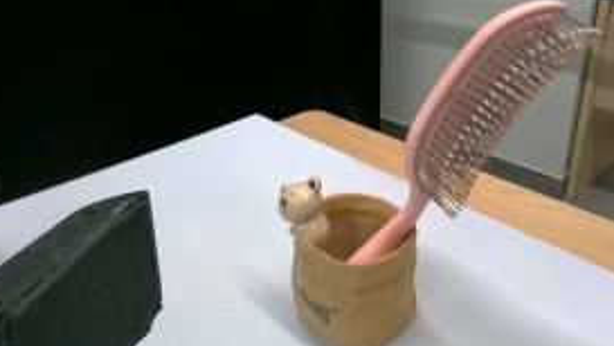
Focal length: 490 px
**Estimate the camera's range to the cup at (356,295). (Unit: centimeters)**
It's 27.6 centimeters away.

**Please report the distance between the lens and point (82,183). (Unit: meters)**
I'd say 0.547 meters.

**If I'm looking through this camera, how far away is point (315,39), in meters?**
It's 1.550 meters away.

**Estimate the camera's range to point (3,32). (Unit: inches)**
I'd estimate 45.8 inches.

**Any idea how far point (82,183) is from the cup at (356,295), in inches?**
Close to 15.2 inches.

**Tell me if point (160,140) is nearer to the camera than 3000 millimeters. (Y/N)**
Y

